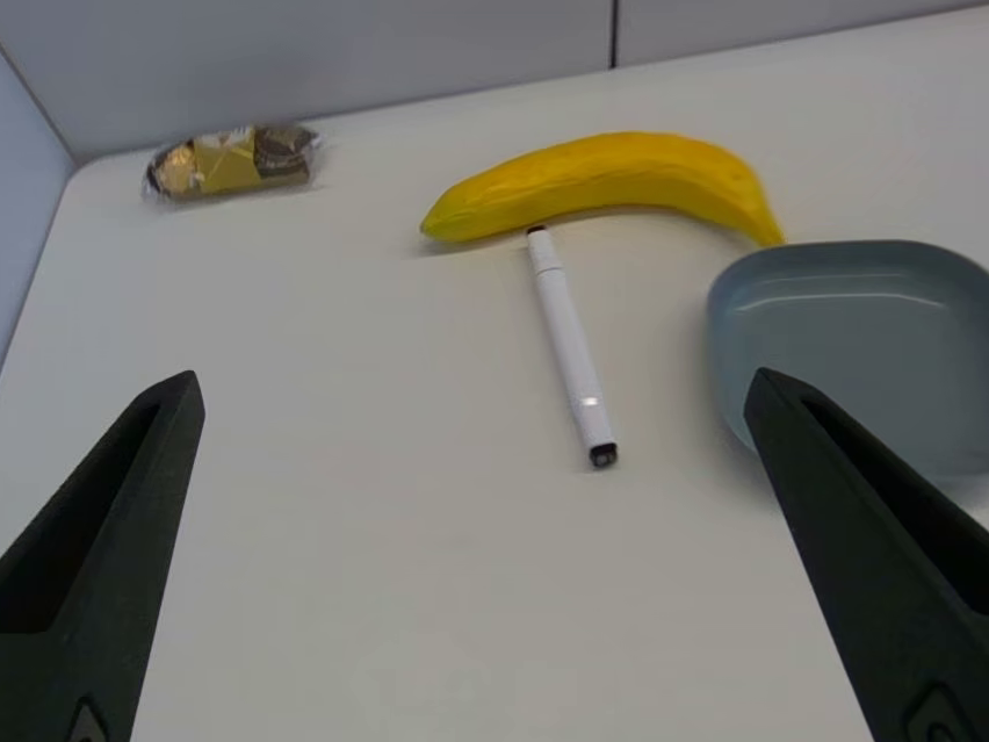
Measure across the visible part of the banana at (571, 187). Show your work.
True size ≈ 17.0 cm
Edge pixels: (453, 186), (762, 189)
Apparent size = √((762 − 453)² + (189 − 186)²) = 309 px
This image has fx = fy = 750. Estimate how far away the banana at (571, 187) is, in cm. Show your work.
Depth = focal length × true size ÷ apparent size = 750 × 17.0 ÷ 309 = 41.3 cm
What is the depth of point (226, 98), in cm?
54.1
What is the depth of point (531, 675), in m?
0.315
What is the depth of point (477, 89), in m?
0.537
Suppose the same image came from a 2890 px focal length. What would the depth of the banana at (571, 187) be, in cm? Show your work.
Depth = focal length × true size ÷ apparent size = 2890 × 17.0 ÷ 309 = 159.0 cm
